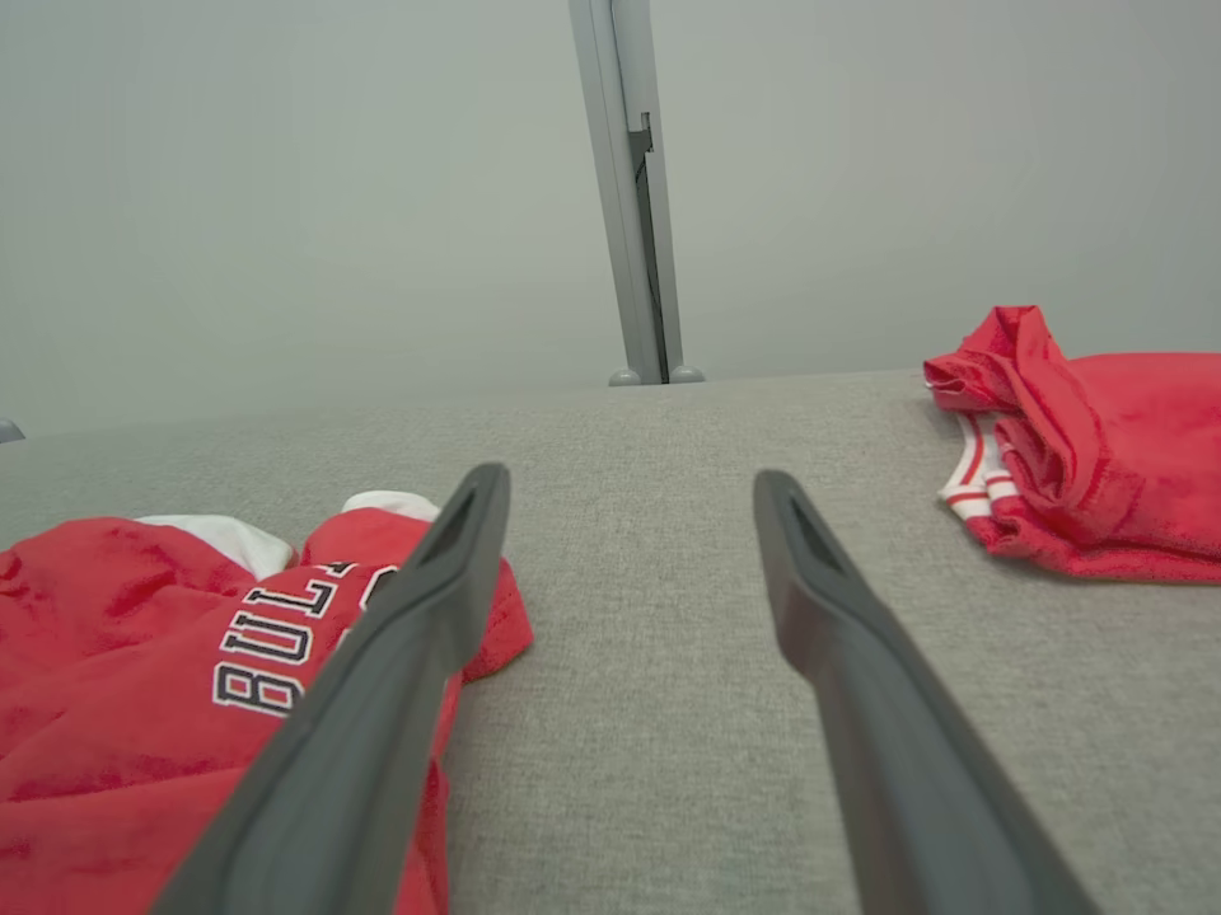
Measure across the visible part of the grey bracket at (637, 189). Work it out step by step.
Actual size ≈ 6.8 cm
Opposite edges: (600, 195), (667, 185)
Apparent size = √((667 - 600)² + (195 - 185)²) = 68 px
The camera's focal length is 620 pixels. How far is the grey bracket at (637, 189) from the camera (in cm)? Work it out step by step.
Distance = focal length × actual size / apparent size = 620 × 6.8 / 68 = 62.0 cm
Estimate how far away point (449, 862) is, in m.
0.165
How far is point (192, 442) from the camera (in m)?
0.442
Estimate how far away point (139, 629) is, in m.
0.209
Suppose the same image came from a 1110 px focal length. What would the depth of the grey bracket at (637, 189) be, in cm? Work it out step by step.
Distance = focal length × actual size / apparent size = 1110 × 6.8 / 68 = 111.0 cm
